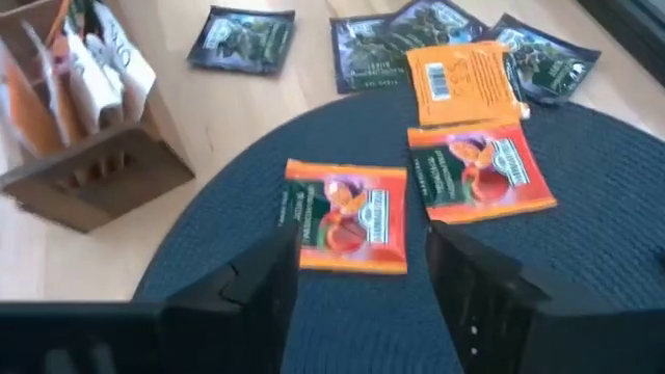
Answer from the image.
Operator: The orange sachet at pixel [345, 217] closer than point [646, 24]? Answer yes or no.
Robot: Yes.
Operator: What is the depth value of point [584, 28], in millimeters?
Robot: 264 mm.
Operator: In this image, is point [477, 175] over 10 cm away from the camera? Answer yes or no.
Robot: Yes.
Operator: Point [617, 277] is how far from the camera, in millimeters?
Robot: 184 mm.
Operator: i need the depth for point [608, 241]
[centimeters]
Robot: 19.2 cm.
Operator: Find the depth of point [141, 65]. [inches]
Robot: 7.0 in.
